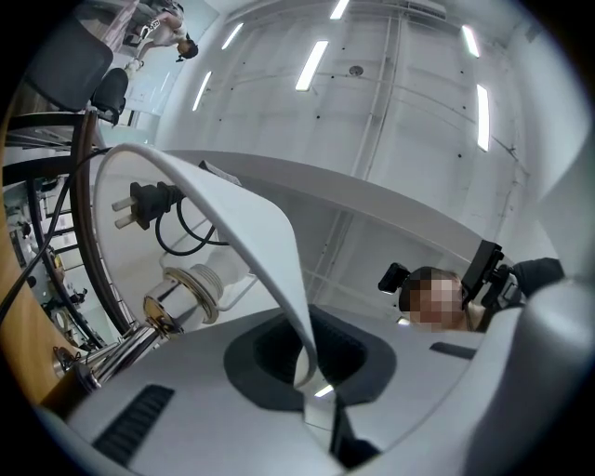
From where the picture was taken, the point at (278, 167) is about 1.15 m away.
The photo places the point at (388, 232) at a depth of 2.04 m.
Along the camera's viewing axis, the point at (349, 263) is 2.34 m out.
